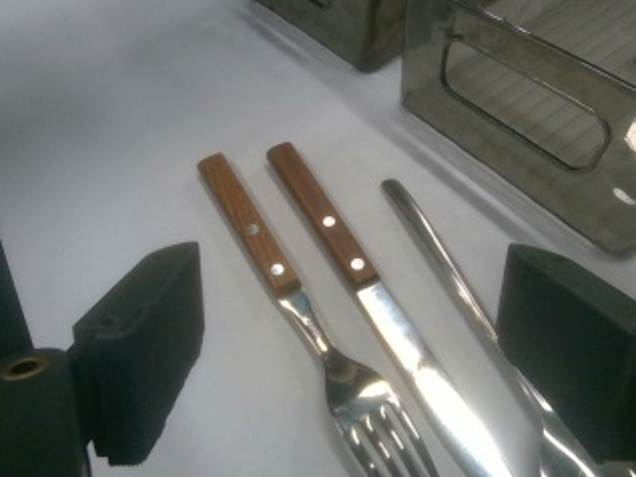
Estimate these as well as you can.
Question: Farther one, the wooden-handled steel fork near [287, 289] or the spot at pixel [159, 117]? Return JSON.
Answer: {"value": "spot at pixel [159, 117]"}

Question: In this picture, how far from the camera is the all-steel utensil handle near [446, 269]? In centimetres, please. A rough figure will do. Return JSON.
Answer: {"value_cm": 20}

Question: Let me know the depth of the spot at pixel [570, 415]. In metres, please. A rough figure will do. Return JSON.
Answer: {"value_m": 0.08}

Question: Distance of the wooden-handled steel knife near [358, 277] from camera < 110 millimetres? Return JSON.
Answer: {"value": false}

